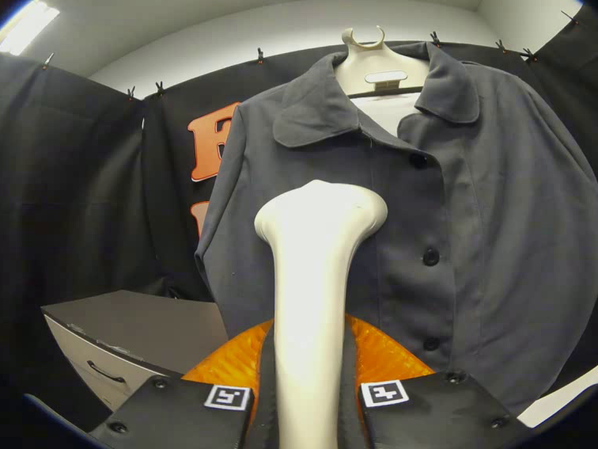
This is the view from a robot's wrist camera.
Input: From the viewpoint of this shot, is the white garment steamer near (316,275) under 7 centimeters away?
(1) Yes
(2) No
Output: 2
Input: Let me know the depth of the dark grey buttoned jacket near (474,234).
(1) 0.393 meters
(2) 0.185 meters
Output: 2
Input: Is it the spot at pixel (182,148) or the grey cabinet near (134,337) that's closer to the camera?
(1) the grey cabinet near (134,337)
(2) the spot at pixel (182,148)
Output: 1
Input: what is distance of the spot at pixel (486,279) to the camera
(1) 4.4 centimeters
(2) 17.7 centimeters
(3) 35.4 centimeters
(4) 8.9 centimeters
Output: 2
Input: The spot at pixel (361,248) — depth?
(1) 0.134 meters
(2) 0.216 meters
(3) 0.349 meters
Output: 2
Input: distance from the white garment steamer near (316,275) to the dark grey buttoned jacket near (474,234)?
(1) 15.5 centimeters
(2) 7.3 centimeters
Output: 1
